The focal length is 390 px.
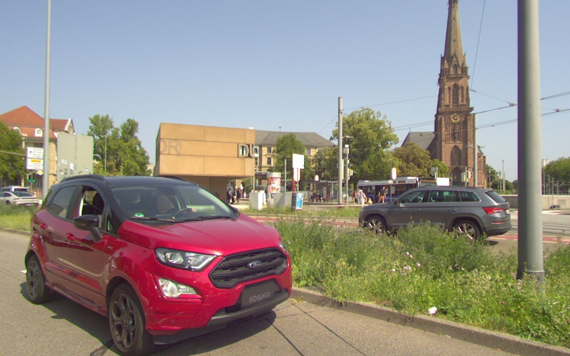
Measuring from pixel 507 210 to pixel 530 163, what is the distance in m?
5.64

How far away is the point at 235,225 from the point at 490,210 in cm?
876

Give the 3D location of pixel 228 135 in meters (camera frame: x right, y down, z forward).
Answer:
(-5.64, -4.10, 38.89)

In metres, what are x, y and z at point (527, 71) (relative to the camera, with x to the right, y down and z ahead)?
(3.24, -1.37, 5.08)

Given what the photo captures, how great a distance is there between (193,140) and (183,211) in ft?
111

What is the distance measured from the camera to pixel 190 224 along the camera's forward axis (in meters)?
3.91

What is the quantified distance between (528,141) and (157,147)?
130ft

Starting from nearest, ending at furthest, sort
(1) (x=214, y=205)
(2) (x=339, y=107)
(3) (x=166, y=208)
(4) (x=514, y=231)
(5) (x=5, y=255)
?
1. (1) (x=214, y=205)
2. (3) (x=166, y=208)
3. (5) (x=5, y=255)
4. (4) (x=514, y=231)
5. (2) (x=339, y=107)

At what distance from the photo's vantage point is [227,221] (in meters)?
4.32

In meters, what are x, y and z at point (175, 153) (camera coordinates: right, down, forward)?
(-10.33, -2.29, 37.12)

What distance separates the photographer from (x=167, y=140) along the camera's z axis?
1455 inches

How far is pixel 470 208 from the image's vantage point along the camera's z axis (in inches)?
420

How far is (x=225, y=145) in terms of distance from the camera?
127 feet

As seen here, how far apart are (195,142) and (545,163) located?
115 ft

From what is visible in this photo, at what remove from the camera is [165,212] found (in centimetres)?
539

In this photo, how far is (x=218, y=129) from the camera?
38.6 m

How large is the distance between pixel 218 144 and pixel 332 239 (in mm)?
32717

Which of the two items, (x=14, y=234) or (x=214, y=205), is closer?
(x=214, y=205)

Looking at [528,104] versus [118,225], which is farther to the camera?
[528,104]

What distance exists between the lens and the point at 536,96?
16.1 feet

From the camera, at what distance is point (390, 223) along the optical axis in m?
12.2

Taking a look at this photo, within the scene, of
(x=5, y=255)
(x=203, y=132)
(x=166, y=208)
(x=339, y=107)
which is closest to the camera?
(x=166, y=208)
